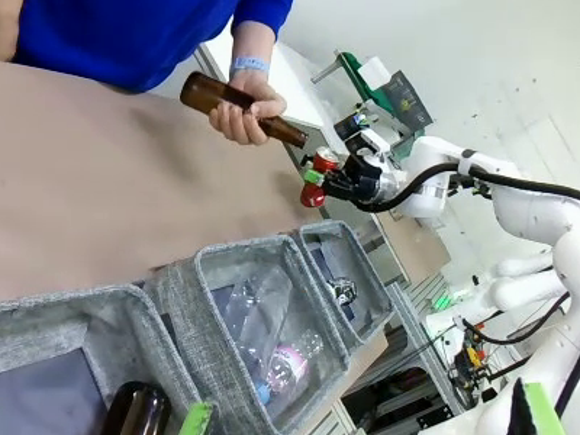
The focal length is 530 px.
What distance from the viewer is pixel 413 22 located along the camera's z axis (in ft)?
10.121

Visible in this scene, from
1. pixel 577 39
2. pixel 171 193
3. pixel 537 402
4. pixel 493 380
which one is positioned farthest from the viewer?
pixel 577 39

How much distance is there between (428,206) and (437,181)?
0.186 feet

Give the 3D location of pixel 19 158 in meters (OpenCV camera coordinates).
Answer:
(-0.299, -0.070, 0.530)

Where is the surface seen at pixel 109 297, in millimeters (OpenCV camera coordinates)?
(-165, 72, 457)

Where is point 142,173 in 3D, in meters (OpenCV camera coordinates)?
(-0.206, -0.064, 0.718)

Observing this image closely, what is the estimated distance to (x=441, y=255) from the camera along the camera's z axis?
2600 millimetres

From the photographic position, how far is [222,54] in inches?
49.78

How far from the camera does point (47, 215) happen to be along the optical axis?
525 millimetres

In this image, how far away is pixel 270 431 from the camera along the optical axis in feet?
1.609

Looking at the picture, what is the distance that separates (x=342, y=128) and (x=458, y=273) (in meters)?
1.669

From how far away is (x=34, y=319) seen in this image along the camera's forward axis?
15.95 inches

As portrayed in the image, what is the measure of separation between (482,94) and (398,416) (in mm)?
2104

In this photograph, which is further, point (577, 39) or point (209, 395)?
point (577, 39)

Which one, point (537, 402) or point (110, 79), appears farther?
point (110, 79)

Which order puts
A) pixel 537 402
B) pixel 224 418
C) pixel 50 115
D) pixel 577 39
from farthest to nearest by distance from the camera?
1. pixel 577 39
2. pixel 50 115
3. pixel 224 418
4. pixel 537 402

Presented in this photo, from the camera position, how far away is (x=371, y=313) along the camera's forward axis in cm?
106.9

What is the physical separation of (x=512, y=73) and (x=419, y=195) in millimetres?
2500

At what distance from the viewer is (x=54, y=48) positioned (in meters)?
0.683

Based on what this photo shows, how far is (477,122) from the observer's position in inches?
127.78

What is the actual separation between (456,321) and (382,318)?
1.084m

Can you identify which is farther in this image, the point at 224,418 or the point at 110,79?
the point at 110,79

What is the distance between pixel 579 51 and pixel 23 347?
345.6cm
